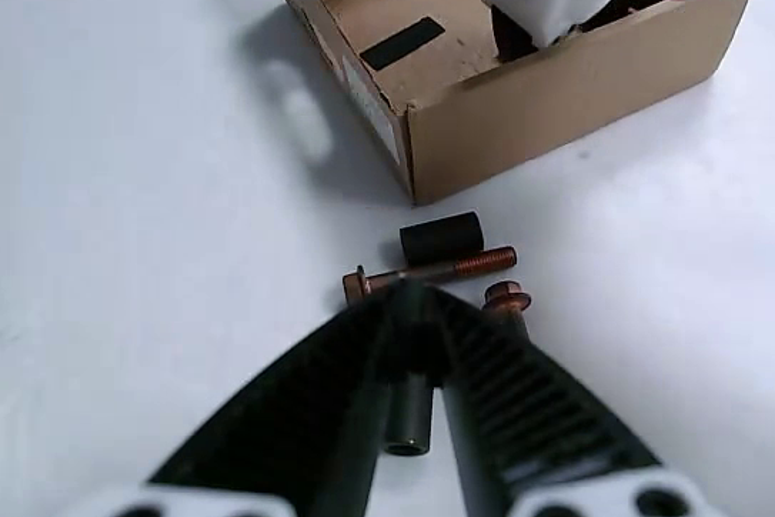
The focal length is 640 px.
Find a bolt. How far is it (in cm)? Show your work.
Position in the image: (454, 267)
Opposite edges: (344, 287), (515, 250)
Apparent size = √((515 − 344)² + (287 − 250)²) = 175 px
True size ≈ 7.2 cm
Distance = focal length × true size ÷ apparent size = 640 × 7.2 ÷ 175 = 26.3 cm
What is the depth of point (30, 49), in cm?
37.0
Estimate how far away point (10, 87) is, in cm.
35.0
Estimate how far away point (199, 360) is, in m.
0.26
